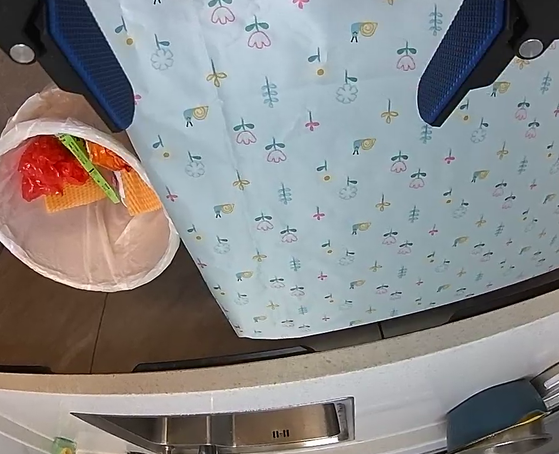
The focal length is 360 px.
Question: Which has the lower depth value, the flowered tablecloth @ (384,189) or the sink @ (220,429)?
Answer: The flowered tablecloth

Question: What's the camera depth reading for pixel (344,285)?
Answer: 0.425 m

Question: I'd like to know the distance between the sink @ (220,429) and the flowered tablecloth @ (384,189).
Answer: 0.835 m

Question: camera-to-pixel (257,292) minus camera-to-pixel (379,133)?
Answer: 0.137 m

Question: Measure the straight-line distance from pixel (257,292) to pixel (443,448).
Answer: 0.834 m

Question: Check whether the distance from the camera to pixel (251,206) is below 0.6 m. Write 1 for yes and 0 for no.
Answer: 1

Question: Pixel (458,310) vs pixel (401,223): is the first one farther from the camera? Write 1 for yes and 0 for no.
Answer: 1

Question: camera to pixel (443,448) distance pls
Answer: 0.811 m

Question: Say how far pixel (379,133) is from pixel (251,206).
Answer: 0.129 m

